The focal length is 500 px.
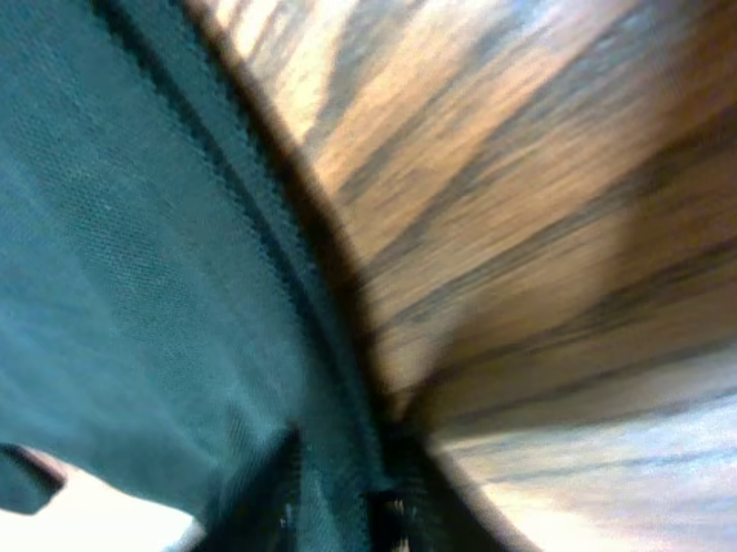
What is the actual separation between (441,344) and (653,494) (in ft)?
0.134

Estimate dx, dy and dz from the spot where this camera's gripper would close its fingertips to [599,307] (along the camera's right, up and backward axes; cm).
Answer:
(3.0, 3.1, 3.8)

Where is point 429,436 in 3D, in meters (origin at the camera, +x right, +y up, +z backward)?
(0.011, -0.029, -0.091)

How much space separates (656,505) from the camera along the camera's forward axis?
7.9 centimetres

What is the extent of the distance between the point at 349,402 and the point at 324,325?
0.052 feet

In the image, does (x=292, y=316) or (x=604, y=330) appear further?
(x=292, y=316)

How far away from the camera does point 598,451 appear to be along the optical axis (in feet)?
0.245

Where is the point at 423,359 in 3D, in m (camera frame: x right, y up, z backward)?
(0.008, -0.013, -0.076)

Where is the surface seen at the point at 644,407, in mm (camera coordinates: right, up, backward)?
(35, -17, -65)

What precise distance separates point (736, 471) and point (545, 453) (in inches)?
0.96

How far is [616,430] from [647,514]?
23 mm

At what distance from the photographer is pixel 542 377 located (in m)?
0.069

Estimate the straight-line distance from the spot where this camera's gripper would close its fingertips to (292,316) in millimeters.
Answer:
32

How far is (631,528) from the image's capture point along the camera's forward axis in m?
0.086

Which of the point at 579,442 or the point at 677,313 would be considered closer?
the point at 677,313

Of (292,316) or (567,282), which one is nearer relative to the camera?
(567,282)

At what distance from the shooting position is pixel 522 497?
93mm

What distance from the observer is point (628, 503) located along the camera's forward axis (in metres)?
0.081

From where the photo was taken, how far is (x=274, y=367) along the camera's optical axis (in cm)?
9.2

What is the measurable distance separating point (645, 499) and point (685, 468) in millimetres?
12

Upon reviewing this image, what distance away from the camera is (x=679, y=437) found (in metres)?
0.066

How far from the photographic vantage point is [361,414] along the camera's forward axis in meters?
0.087
